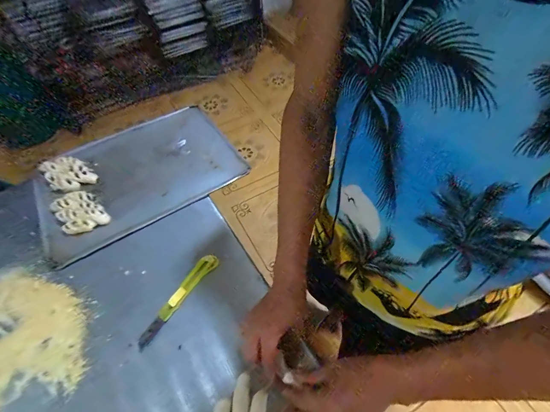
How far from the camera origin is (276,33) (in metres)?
2.074

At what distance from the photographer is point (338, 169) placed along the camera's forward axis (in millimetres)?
376

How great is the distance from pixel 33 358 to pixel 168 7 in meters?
1.718

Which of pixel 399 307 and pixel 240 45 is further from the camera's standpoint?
pixel 240 45

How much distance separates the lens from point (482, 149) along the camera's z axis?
0.216m

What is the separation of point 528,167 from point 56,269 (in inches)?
27.16

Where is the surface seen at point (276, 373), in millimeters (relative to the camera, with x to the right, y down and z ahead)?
(2, 254, 424)

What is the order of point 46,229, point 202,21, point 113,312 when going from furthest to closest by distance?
point 202,21 > point 46,229 > point 113,312

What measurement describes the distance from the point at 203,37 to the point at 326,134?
1686 mm

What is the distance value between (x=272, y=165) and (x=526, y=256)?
1.537 meters

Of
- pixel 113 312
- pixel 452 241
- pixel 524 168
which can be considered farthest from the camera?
pixel 113 312

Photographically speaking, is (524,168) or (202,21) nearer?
(524,168)

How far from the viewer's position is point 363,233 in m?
0.403

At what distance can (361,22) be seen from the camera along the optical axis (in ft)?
0.792

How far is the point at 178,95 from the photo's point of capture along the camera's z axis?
5.983 ft

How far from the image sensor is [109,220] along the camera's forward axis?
0.576 meters

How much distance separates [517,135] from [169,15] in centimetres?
180.2

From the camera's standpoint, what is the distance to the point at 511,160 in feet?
0.668

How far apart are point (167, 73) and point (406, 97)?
183.8 cm

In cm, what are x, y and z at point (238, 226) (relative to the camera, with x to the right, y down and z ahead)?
(-19.0, 10.8, 146.2)

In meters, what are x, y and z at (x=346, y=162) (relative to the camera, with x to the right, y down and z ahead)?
(0.087, -0.054, 0.344)

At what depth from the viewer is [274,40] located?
2107 mm

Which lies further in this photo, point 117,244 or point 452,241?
point 117,244
